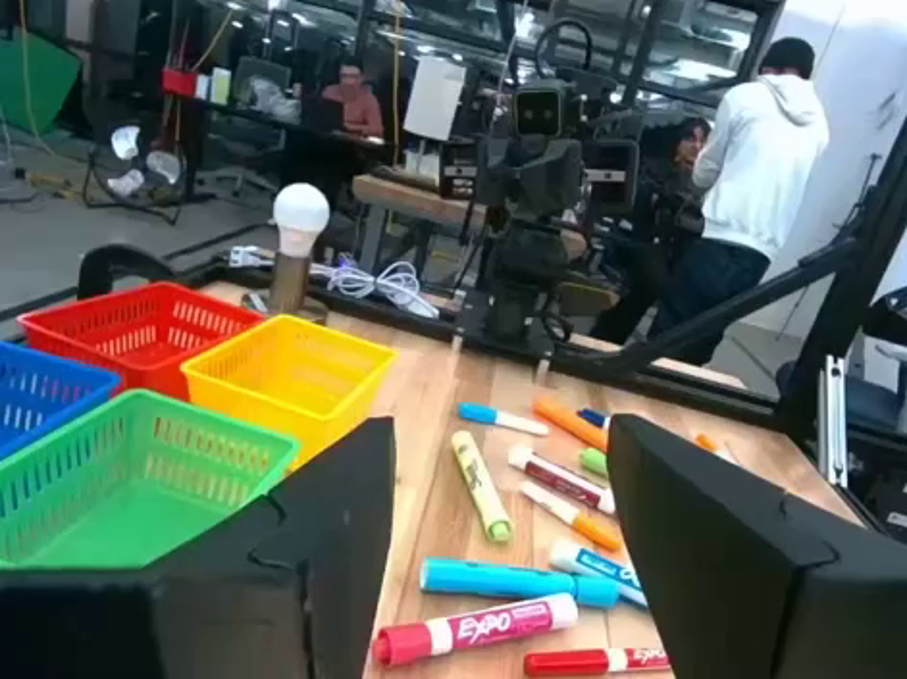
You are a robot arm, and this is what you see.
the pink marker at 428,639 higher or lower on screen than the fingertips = lower
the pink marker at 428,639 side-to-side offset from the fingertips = left 2 cm
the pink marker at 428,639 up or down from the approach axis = down
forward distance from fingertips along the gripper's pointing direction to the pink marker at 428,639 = 14 cm
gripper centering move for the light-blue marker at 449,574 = left 1 cm, down 19 cm
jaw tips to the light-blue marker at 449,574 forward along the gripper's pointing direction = 19 cm
